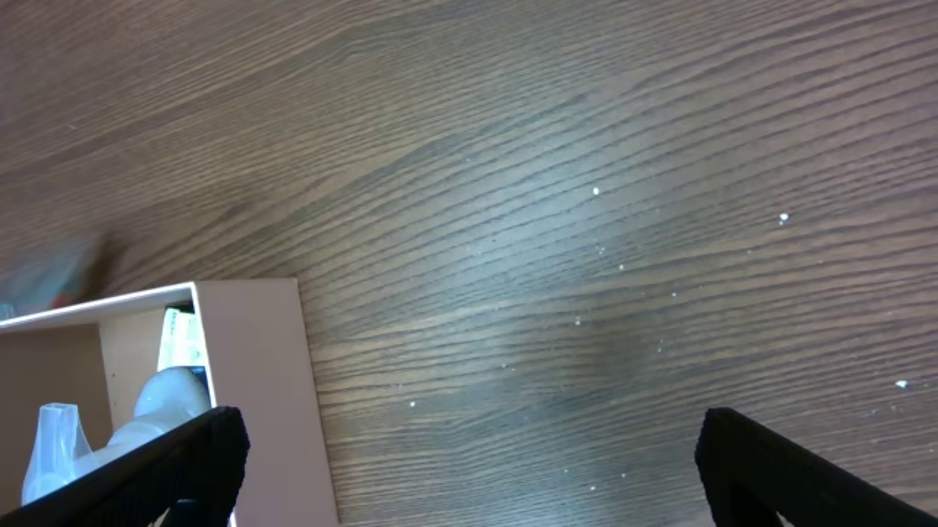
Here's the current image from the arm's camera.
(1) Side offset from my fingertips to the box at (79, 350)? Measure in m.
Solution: left: 0.302 m
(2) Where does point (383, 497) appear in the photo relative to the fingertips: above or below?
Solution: below
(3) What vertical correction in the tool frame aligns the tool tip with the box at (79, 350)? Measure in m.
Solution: down: 0.145 m
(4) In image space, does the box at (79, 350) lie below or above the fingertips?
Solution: above
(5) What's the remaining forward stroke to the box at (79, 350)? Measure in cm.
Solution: 23.2 cm
